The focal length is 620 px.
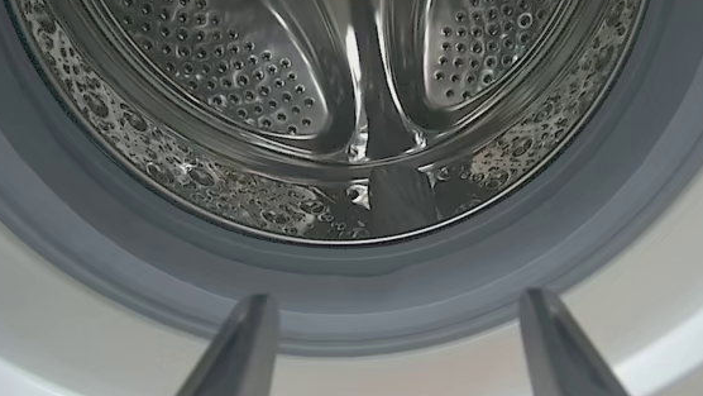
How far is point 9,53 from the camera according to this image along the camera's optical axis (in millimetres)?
239

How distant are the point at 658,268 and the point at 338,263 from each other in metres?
0.15

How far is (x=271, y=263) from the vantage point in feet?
1.01

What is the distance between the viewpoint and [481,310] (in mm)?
284

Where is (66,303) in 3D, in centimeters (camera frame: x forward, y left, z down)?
(27.9, 12.4, 4.7)

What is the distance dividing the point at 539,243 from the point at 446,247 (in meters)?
0.05

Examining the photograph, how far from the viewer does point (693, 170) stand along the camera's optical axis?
24.6 cm

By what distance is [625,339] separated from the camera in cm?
29.8

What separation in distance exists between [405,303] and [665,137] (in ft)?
0.43

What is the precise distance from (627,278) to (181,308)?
0.666 ft

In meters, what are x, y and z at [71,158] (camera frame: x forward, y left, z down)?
(0.264, 0.115, -0.016)

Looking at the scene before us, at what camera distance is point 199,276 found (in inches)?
11.21

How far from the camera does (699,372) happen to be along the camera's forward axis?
0.945 feet

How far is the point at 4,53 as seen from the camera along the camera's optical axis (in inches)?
9.33
